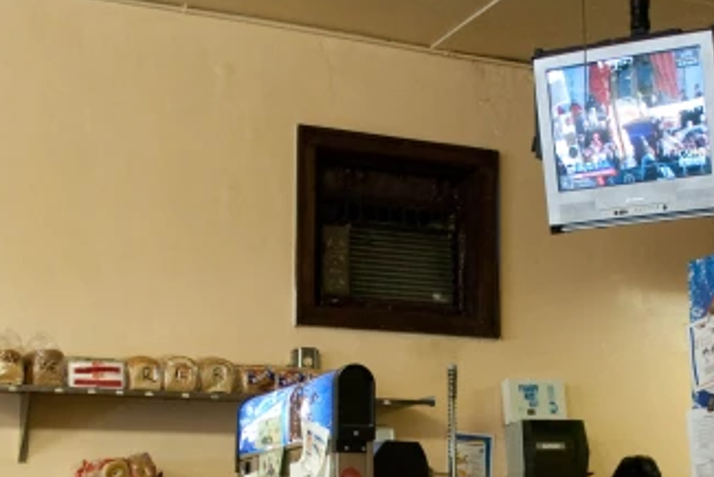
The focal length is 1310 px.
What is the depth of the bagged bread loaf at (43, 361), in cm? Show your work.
Opposite edges: (44, 334), (44, 387)
Real size ≈ 20.9 cm
Size in the image = 387 - 334 = 53 px
Depth = focal length × real size / size in the image = 1310 × 20.9 / 53 = 516.6 cm
